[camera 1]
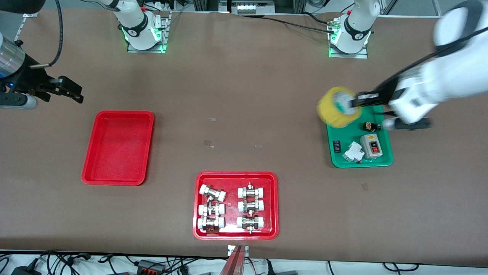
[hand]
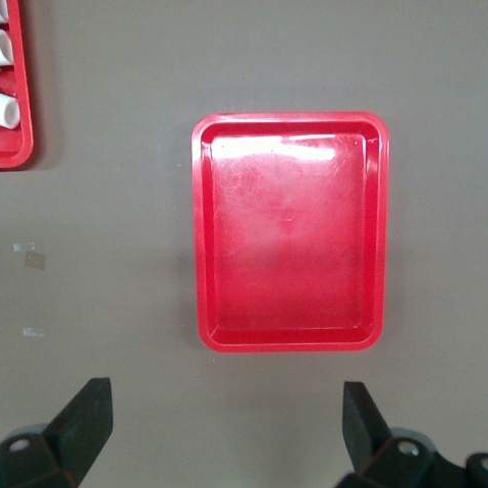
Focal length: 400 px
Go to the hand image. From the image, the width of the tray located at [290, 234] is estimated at twenty-six centimetres.
